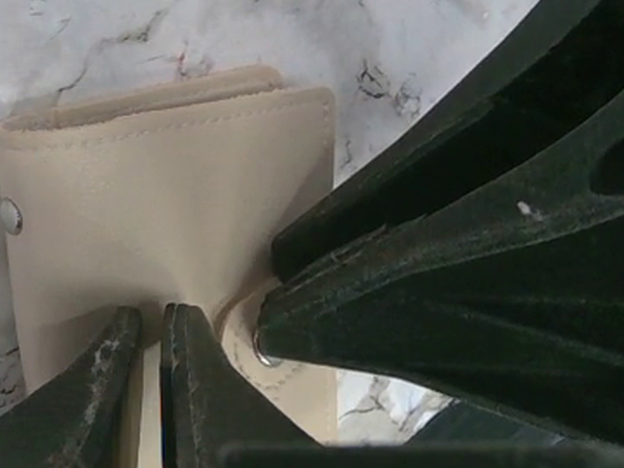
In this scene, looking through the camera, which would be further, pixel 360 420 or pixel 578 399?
pixel 360 420

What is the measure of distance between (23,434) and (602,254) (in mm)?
90

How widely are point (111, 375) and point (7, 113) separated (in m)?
0.060

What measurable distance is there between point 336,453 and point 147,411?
12.2cm

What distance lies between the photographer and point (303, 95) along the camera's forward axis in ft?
0.522

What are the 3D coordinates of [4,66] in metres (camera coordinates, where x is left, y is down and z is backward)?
(0.056, -0.031, -0.130)

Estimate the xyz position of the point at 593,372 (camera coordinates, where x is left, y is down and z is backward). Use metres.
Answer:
(-0.050, 0.025, -0.144)

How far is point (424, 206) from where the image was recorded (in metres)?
0.147

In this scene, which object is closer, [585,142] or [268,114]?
[585,142]

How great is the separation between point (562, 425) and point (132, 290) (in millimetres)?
82

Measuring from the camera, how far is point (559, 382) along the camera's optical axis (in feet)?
0.475

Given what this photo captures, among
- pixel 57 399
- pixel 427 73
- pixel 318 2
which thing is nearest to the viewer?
pixel 57 399

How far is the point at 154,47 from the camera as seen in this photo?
0.153 m

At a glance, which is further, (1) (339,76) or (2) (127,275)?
(1) (339,76)

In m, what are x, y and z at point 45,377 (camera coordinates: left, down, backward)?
(0.051, 0.028, -0.139)

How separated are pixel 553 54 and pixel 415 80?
96 mm

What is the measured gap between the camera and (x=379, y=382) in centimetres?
24.0

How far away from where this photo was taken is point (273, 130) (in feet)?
0.511

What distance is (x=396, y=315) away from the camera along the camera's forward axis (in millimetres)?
140

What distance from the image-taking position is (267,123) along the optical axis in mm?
154

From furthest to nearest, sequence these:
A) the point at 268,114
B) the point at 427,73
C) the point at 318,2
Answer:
the point at 427,73 > the point at 318,2 > the point at 268,114

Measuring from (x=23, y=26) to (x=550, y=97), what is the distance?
0.305 ft

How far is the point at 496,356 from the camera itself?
0.475 ft
